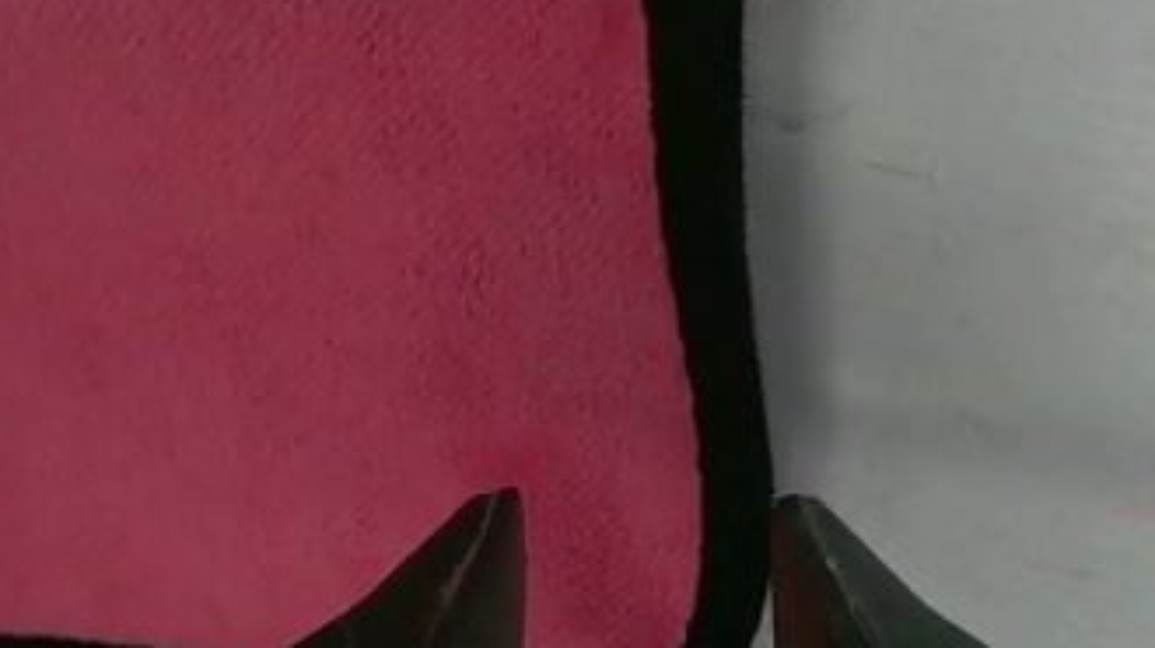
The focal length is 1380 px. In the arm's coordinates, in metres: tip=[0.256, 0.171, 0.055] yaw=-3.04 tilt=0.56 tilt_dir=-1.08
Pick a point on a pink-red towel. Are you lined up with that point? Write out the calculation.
Pink-red towel: pixel (75, 197)
Spot straight below the gripper: (712, 402)
Offset right in the image ≈ -0.090 m
Offset up in the image ≈ 0.022 m
Image right, in the arm's axes = (cos(yaw), sin(yaw)) = (cos(-3.04), sin(-3.04)) = (-0.995, -0.101)
Image up, in the arm's axes = (-sin(yaw), cos(yaw)) = (0.101, -0.995)
Move = offset right * image right + offset up * image up = -0.090 * (-0.995, -0.101) + 0.022 * (0.101, -0.995) = (0.092, -0.013) m
Target = tip + move = (0.256, 0.171) + (0.092, -0.013) = (0.348, 0.158) m
Length of the move = sqrt(0.092^2 + (-0.013)^2) = 0.093 m
Lined up (within 0.02 m)? 0.093 >= 0.02, so no
